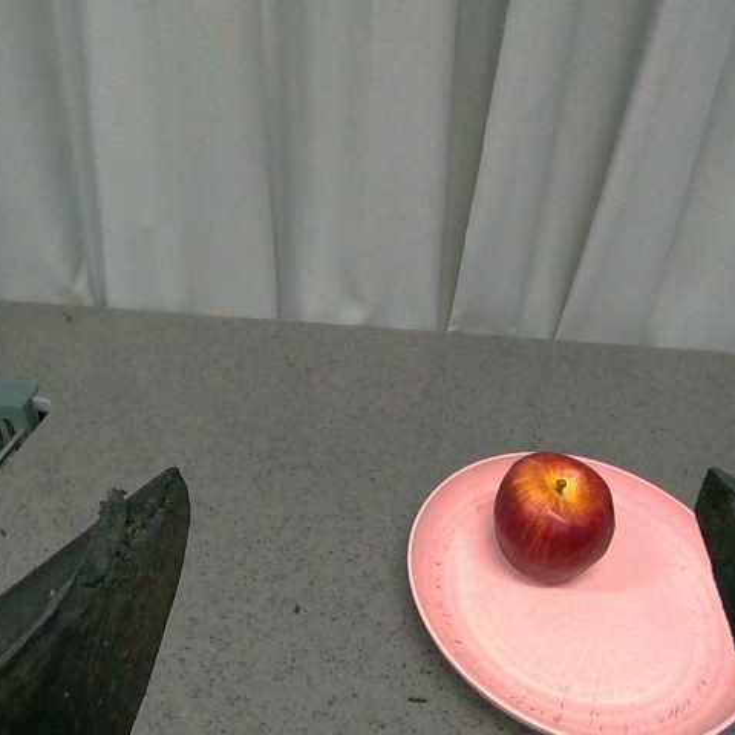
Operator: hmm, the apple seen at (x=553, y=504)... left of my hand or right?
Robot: right
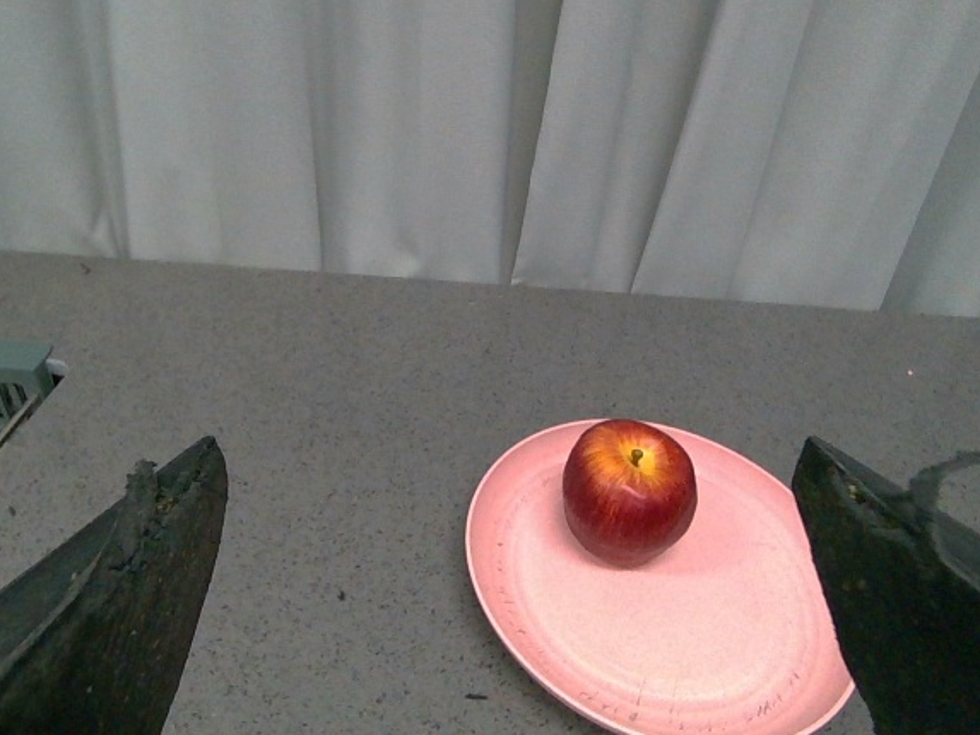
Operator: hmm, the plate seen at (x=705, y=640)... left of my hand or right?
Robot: right
